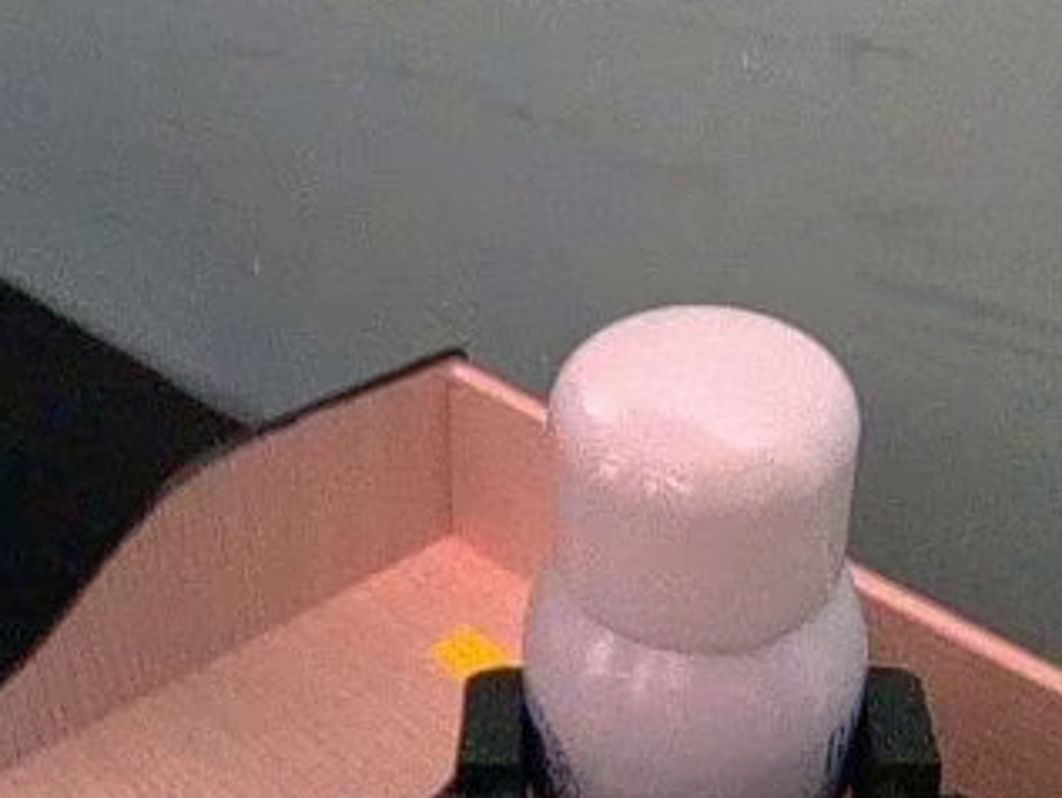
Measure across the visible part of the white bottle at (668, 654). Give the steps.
Physical size ≈ 3.8 cm
Opposite edges: (524, 660), (865, 647)
Size in pixels = sqrt((865 - 524)^2 + (660 - 647)^2) = 341 px
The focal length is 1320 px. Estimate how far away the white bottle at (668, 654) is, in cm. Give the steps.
Distance = focal length * physical size / size in pixels = 1320 * 3.8 / 341 = 14.7 cm
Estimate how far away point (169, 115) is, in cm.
55.3
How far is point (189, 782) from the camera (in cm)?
28.5
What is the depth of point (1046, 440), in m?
0.33
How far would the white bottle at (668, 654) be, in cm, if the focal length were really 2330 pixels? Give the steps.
Distance = focal length * physical size / size in pixels = 2330 * 3.8 / 341 = 26.0 cm
